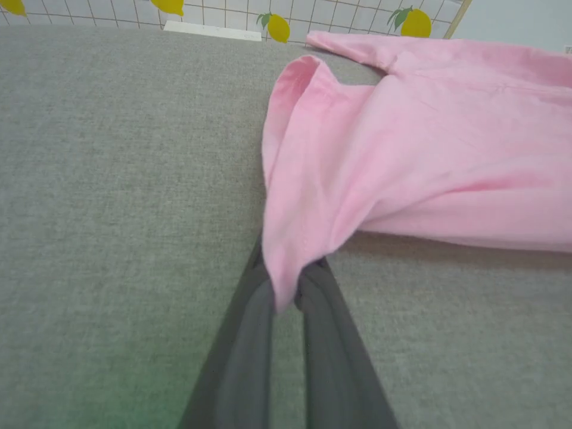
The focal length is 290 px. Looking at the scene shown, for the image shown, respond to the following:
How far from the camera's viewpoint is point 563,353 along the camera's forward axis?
0.11 m

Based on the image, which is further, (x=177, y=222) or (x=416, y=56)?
(x=416, y=56)

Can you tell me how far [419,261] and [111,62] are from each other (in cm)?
19.8

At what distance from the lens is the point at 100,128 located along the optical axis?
0.442 ft

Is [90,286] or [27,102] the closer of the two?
[90,286]

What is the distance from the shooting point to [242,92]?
167 mm

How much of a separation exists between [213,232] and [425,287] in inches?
3.39

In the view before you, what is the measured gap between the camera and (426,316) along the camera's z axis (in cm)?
11.2

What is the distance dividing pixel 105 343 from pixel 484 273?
14.6cm

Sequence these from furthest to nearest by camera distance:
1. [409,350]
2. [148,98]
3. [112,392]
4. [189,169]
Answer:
[148,98] > [189,169] > [409,350] > [112,392]

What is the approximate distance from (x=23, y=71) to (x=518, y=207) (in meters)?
0.27

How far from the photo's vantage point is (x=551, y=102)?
8.38 inches

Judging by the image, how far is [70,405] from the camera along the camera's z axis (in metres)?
0.08

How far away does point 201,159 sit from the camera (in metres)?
0.13

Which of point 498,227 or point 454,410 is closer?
point 454,410

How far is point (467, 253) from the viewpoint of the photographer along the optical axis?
0.435ft

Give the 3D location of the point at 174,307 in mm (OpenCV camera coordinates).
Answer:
(-37, 31, 98)

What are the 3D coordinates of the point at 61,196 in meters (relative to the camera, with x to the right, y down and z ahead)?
(-0.090, -0.007, 0.112)

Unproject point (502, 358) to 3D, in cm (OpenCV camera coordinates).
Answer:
(7.7, 5.2, 10.7)

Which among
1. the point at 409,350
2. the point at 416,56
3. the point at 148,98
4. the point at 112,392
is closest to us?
the point at 112,392

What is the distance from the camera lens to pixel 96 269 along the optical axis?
100 millimetres

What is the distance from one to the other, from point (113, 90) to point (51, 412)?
146mm

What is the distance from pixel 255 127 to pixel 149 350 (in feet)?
0.36
